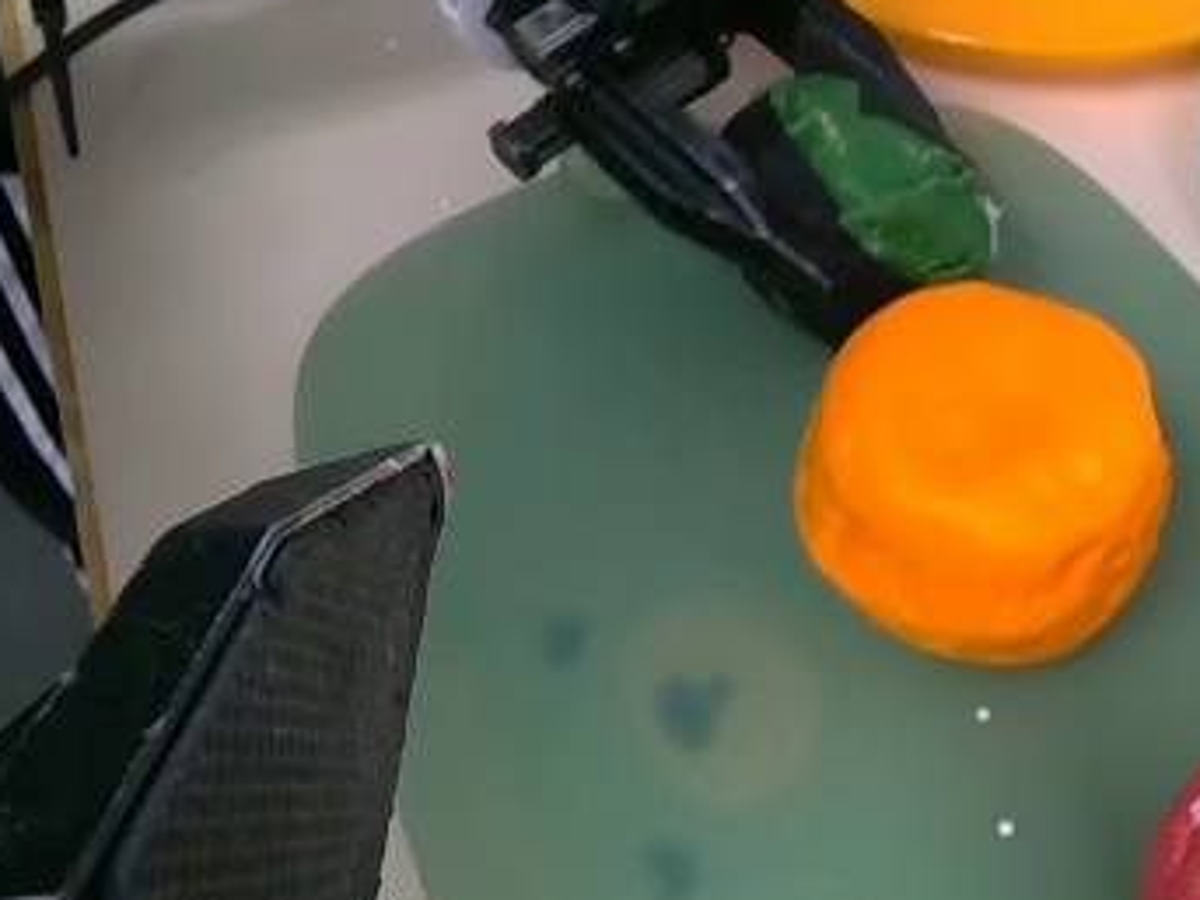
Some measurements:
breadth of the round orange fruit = 6.7 centimeters
